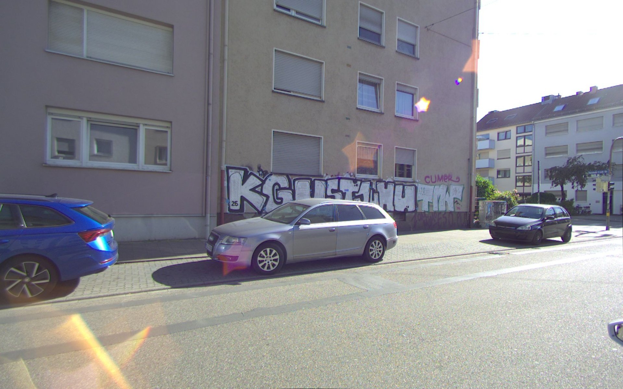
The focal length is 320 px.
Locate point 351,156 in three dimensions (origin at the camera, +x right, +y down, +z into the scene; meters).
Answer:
(1.53, -1.58, 12.91)

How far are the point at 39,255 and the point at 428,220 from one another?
14.3m

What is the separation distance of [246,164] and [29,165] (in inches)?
217

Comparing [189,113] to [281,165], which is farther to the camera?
[281,165]

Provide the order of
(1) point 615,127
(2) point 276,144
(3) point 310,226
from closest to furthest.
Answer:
1. (3) point 310,226
2. (2) point 276,144
3. (1) point 615,127

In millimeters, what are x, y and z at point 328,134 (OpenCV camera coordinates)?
(586, -2338, 12377)

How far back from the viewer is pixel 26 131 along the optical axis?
784 centimetres

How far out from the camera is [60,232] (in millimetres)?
4739

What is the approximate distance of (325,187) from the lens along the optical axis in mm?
12330

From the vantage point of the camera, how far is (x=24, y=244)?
4506mm

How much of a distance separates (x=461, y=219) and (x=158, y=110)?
48.0ft

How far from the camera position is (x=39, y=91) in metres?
7.95

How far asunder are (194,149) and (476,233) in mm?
11609

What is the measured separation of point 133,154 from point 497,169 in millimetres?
53641

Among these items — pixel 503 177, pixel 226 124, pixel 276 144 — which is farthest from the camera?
pixel 503 177

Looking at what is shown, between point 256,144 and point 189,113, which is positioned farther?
point 256,144

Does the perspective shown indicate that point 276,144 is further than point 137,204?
Yes

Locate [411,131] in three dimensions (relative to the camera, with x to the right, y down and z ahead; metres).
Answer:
(4.50, -2.86, 14.64)

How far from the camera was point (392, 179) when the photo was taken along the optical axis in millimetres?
14086

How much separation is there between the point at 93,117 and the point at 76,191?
1974mm

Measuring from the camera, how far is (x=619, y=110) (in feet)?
120

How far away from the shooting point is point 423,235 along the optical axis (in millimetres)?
12309

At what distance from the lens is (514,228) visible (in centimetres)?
1171
